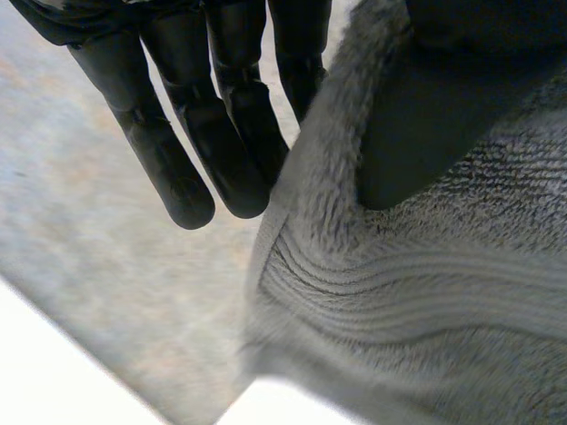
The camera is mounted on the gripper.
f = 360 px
Q1. How far is it from the spot at x=129, y=297 over to the spot at x=204, y=271 in cm? Roughly is fine.
A1. roughly 12 cm

Q2. How far is it from the spot at x=233, y=342 over to the spot at x=35, y=353 in cm? Roughly is fine.
A2. roughly 26 cm

Q3. How far is it from the spot at x=168, y=355 over to the spot at x=225, y=405 in cm? Roughly is fine.
A3. roughly 12 cm

Q4. Report the depth value at the spot at x=35, y=353. (Unit: cm) Roughly is fine.
A4. roughly 46 cm

